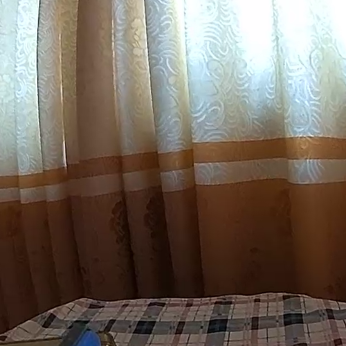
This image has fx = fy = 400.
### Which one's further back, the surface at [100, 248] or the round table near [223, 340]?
the surface at [100, 248]

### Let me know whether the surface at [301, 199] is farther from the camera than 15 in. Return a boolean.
true

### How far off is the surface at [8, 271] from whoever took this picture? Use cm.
It's roughly 95.0 cm from the lens.

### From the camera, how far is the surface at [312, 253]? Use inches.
20.8 in.

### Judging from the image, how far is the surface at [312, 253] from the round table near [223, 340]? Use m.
0.227 m

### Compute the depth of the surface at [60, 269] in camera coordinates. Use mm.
Around 813 mm.

